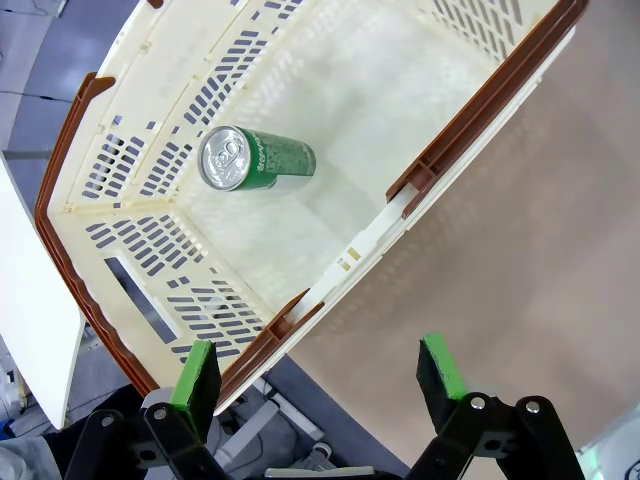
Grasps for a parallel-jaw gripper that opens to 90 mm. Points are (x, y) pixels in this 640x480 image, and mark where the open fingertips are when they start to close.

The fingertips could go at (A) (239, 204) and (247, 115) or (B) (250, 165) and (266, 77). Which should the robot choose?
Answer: A

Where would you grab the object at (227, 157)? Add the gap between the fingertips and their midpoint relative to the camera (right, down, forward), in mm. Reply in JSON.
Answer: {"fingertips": [[240, 202], [251, 118]], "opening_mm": 72, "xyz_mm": [-61, -73, 296]}

